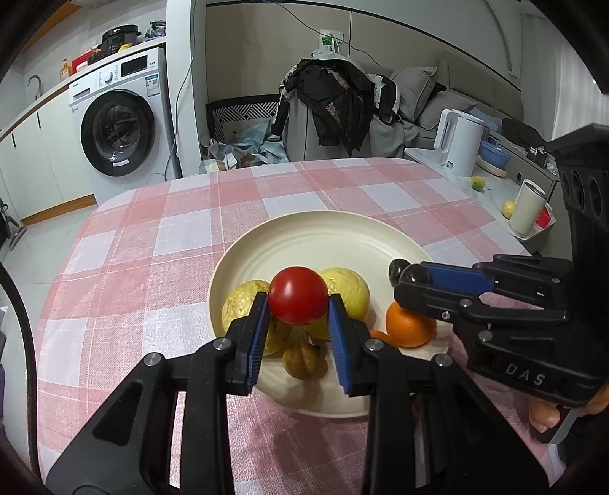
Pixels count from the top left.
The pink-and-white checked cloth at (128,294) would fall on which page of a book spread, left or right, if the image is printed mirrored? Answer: Right
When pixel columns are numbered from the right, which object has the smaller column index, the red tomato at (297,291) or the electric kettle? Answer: The electric kettle
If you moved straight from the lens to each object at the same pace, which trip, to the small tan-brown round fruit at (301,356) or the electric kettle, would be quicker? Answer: The small tan-brown round fruit
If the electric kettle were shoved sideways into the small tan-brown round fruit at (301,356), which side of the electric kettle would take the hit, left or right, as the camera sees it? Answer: Left
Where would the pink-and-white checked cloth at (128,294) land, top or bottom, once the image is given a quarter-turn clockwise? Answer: Top
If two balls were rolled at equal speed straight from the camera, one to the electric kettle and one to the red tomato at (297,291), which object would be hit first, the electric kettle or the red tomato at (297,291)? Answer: The red tomato
